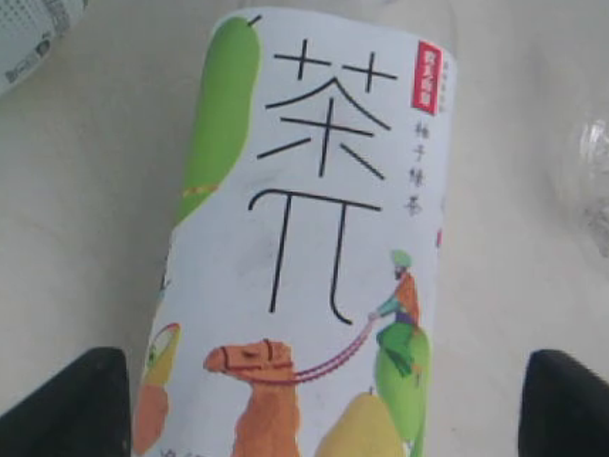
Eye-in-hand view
the camel-label bottle at (314,304) depth from viewpoint (m) ... 0.137
range to pixel (263,94) (m) ... 0.149
farther item, pixel (574,388) vs pixel (561,91) ... pixel (561,91)
pixel (436,203) depth (m) ... 0.154
